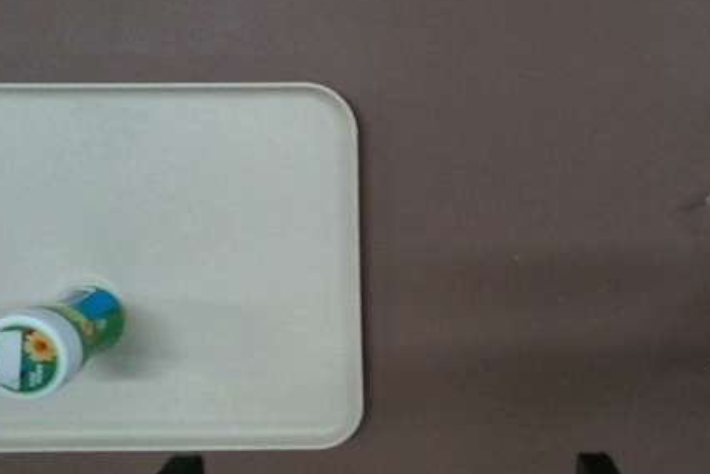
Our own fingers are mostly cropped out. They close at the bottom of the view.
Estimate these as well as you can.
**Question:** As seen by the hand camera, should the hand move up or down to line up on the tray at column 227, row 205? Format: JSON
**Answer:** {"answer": "up"}

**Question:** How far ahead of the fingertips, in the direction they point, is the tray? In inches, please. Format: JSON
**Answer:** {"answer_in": 12.1}

